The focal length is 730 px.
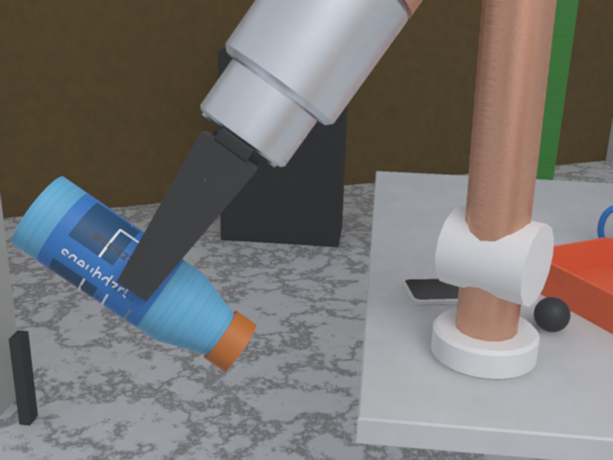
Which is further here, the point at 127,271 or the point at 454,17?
the point at 454,17

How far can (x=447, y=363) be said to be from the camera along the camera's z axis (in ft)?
2.62

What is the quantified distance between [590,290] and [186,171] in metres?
0.71

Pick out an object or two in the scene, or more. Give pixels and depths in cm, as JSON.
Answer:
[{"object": "ball", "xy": [552, 314], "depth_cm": 86.6}]

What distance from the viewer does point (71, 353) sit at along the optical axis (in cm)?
250.3

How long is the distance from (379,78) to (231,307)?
2075 mm

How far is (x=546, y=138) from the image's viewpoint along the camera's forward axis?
7.722 feet

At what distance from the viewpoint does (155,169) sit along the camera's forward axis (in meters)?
4.04

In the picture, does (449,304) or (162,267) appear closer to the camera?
(162,267)

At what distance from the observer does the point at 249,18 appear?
1.147 ft

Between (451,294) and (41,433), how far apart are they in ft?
5.02

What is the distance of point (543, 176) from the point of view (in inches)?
94.31

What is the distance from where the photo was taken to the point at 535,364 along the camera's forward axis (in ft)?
2.64

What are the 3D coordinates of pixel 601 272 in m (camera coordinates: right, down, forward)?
(0.428, 0.062, 1.065)

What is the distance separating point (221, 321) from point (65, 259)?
0.08 meters

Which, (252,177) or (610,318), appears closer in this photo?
(610,318)

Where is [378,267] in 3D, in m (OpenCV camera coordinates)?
(0.105, 0.054, 1.071)

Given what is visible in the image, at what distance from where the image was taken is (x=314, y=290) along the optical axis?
303.5 cm
